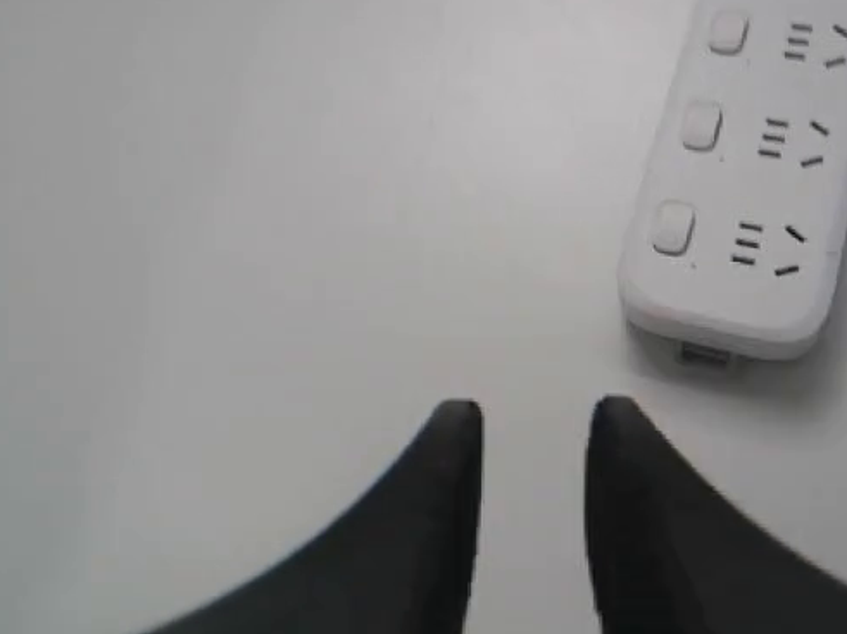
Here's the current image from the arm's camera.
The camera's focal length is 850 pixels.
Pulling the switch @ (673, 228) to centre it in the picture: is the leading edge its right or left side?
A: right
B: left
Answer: B
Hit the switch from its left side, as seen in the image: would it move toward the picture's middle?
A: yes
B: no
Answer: B
